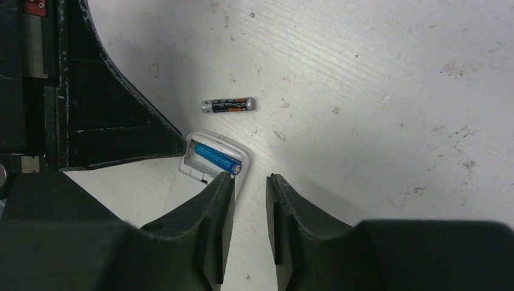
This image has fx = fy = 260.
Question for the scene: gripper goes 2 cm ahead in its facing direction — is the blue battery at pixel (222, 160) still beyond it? Yes
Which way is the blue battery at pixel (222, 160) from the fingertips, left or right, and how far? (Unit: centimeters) 2.2 cm left
